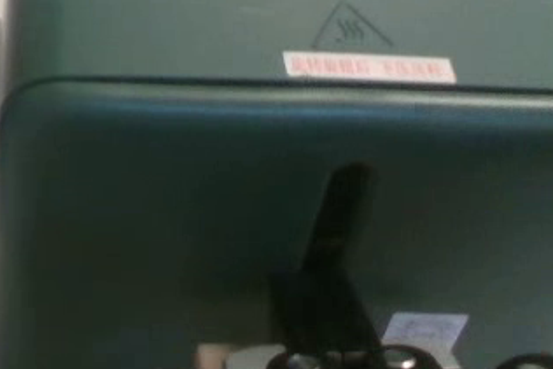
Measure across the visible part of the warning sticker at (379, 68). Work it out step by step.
Actual size ≈ 3.0 cm
Endpoints: (283, 64), (453, 72)
Apparent size = √((453 - 283)² + (72 - 64)²) = 170 px
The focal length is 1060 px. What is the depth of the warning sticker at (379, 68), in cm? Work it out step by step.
Distance from the camera = focal length × actual size / apparent size = 1060 × 3.0 / 170 = 18.7 cm
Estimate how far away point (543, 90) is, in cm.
18.4
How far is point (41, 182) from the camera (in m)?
0.184
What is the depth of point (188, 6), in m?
0.190
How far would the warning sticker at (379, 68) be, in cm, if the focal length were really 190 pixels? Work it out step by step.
Distance from the camera = focal length × actual size / apparent size = 190 × 3.0 / 170 = 3.4 cm
